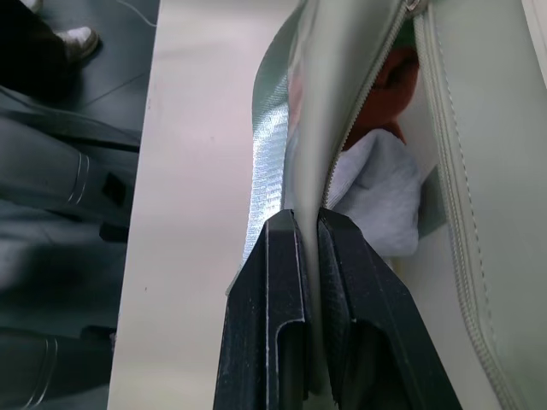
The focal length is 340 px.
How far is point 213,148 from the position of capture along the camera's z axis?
10.18 inches

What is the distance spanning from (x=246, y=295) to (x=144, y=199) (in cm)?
19.6

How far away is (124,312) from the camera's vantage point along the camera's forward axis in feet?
0.702

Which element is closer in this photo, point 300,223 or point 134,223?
point 300,223

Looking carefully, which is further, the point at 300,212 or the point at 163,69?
the point at 163,69

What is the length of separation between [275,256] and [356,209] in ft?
0.392

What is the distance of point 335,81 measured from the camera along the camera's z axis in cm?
8.1

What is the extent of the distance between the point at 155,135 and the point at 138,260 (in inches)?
3.79

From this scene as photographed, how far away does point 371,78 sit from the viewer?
0.277 feet

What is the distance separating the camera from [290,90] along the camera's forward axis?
11.1 centimetres

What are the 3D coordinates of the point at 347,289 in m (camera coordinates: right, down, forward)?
(0.014, 0.016, 0.062)

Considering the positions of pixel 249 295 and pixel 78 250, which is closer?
pixel 249 295

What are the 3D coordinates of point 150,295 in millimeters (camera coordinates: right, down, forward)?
(-77, 59, 218)

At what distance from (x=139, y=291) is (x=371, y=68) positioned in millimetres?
196

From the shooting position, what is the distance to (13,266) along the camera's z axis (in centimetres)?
82.4

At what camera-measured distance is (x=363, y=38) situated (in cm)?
8.1

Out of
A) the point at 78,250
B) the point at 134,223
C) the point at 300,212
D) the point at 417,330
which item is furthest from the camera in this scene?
the point at 78,250

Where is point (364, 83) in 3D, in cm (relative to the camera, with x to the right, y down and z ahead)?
(2.4, -3.0, 8.4)

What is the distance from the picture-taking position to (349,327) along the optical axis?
0.194 feet

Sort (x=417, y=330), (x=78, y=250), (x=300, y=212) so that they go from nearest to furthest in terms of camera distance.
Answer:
(x=417, y=330), (x=300, y=212), (x=78, y=250)

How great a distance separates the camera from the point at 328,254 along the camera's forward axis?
7.2cm

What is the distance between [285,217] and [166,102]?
0.223 meters
